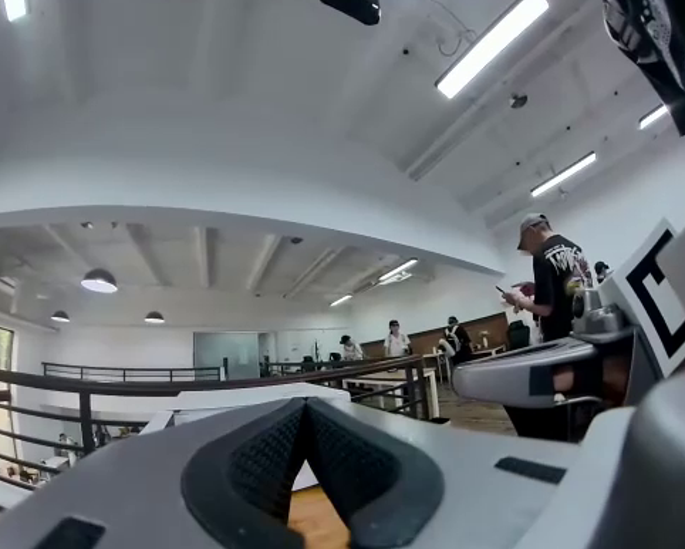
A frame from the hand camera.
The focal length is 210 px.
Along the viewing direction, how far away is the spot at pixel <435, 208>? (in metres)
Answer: 3.096 m
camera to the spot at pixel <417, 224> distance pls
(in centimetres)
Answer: 265.4 cm
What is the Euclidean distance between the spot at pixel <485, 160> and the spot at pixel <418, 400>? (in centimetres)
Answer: 348.0 cm
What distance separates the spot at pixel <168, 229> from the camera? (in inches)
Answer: 116.9 in
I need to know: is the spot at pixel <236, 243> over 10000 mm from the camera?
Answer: No
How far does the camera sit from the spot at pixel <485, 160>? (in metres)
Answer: 2.945 m
